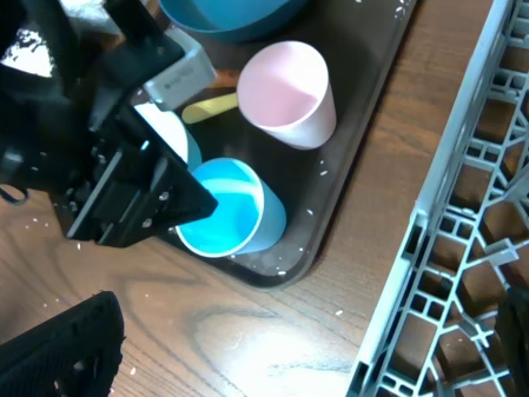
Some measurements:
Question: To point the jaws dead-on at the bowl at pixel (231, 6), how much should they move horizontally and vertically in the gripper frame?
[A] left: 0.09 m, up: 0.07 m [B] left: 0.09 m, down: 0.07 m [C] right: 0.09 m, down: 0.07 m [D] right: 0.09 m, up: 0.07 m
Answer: A

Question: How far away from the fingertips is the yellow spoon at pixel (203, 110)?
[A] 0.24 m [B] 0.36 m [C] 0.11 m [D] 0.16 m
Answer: B

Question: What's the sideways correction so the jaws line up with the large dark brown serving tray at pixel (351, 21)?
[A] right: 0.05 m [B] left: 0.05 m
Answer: A

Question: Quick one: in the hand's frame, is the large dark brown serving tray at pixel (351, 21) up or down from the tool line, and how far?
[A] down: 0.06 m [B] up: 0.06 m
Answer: B

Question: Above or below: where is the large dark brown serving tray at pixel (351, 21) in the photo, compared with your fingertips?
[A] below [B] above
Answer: B

